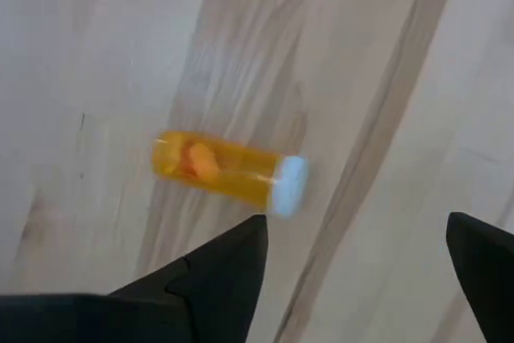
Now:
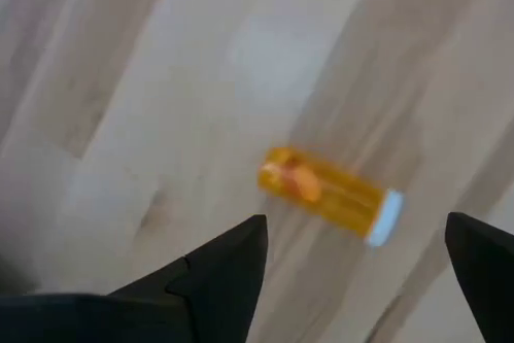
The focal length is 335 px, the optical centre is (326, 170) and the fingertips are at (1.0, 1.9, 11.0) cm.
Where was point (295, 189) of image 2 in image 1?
[192, 170]
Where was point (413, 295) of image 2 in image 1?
[325, 255]
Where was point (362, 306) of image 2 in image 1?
[278, 275]
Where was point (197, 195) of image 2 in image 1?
[81, 194]
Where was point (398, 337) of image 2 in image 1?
[318, 297]
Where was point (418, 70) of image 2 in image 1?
[288, 30]
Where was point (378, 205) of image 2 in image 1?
[276, 173]
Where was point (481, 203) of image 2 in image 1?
[375, 150]
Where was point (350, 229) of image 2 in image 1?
[252, 201]
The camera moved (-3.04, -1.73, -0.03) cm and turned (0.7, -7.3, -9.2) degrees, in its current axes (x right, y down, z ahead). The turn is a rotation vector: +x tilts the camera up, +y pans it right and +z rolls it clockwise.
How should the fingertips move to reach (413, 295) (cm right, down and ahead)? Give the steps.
Same point in image 1: (325, 255)
Lens distortion: small
Corrected for the turn = (325, 255) rotated by (-0.7, 7.3, 9.2) degrees = (354, 262)
Disparity in x = 354 - 413 = -59 px
Pixels from centre = 354 - 326 = 28 px
Depth = (focal length * move right - pixels from centre * move ahead) / disparity = (335 * (-3.04) - 28 * (-0.03)) / (-59) = (-1018.4 - (-0.84)) / (-59) = -1017.56 / (-59) = 17.2 cm
Right of the camera = (x - centre x) * depth / focal length = (413 - 326) * 17.2 / 335 = 4.5 cm
Down from the camera = (y - centre y) * depth / focal length = (295 - 170) * 17.2 / 335 = 6.4 cm
From the fingertips = (right, down, depth) - fingertips = (4.5, 6.4, 17.2) - (1.0, 1.9, 11.0) = (3.5, 4.5, 6.2) cm
Would the fingertips close on that exact spot? no
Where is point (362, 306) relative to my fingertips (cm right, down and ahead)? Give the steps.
Same point in image 1: (278, 275)
Lens distortion: small
Corrected for the turn = (278, 275) rotated by (-0.7, 7.3, 9.2) degrees = (304, 273)
Disparity in x = 304 - 362 = -58 px
Pixels from centre = 304 - 326 = -22 px
Depth = (focal length * move right - pixels from centre * move ahead) / disparity = (335 * (-3.04) - (-22) * (-0.03)) / (-58) = (-1018.4 - 0.66) / (-58) = -1019.06 / (-58) = 17.6 cm
Right of the camera = (x - centre x) * depth / focal length = (362 - 326) * 17.6 / 335 = 1.9 cm
Down from the camera = (y - centre y) * depth / focal length = (306 - 170) * 17.6 / 335 = 7.1 cm
From the fingertips = (right, down, depth) - fingertips = (1.9, 7.1, 17.6) - (1.0, 1.9, 11.0) = (0.9, 5.2, 6.6) cm
Would the fingertips close on that exact spot? no
